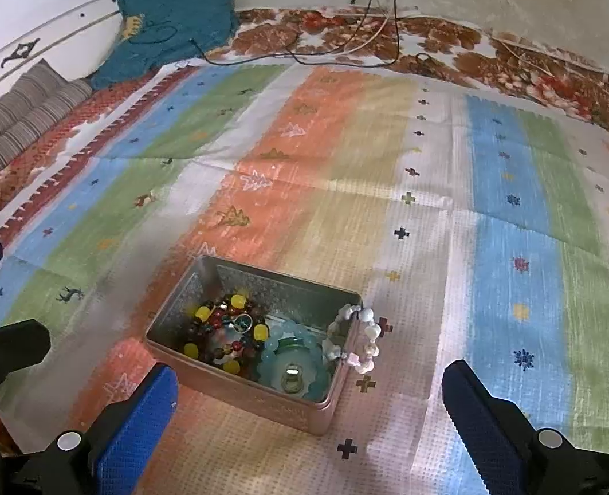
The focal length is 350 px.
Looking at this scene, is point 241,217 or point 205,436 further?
point 241,217

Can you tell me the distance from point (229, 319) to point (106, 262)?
17.8cm

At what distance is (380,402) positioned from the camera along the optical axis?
249mm

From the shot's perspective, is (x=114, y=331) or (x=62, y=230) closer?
(x=114, y=331)

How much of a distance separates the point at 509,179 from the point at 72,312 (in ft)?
1.890

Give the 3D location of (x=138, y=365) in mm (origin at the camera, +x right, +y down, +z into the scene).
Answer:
(-149, 102, 276)

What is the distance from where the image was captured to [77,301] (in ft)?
1.065

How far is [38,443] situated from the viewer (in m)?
0.210

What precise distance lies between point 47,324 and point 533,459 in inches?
16.37

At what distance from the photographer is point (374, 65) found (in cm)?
70.5

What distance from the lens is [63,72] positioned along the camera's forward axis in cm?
77.3

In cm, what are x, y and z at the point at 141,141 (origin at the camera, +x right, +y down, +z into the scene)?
(-27.9, -18.6, 54.3)

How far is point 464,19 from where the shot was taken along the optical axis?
2.573 ft

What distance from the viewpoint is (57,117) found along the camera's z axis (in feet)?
2.173

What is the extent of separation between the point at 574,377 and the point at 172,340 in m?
0.368

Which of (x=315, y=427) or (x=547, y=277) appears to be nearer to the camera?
(x=315, y=427)

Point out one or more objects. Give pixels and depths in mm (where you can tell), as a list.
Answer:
- striped cloth (517, 220): 380 mm
- teal garment (173, 19): 830 mm
- pale blue bead bracelet (293, 354)
- multicoloured bead bracelet (225, 327)
- small metal tin (175, 353): 221 mm
- white bead bracelet (363, 334)

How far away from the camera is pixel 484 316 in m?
0.300
